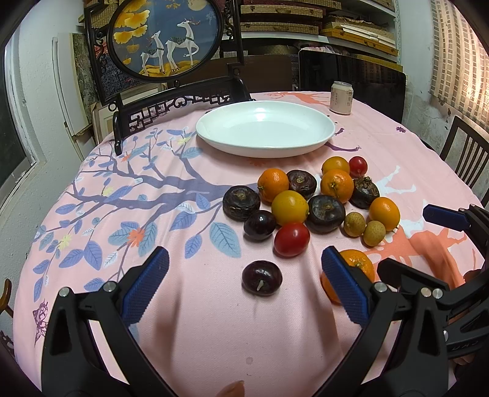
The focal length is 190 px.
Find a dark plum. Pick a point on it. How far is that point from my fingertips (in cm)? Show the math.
Where the fingertips would meet: at (244, 242), depth: about 13.1 cm
Dark plum: at (260, 225), depth: about 16.5 cm
Ahead = object depth - fingertip depth = 16.5 - 13.1 = 3.4 cm
Right of the fingertips: about 1.4 cm
Down from the fingertips: about -0.7 cm
Distance = sqrt(ahead^2 + right^2 + down^2) = sqrt(3.4^2 + 1.4^2 + (-0.7)^2) = 3.7 cm
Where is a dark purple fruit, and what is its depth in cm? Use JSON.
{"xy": [262, 276], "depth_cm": 12.7}
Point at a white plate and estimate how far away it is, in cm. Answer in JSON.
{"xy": [255, 129], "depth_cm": 35.8}
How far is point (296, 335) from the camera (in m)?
0.11
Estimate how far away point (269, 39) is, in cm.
93.9
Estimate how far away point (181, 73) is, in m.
0.39
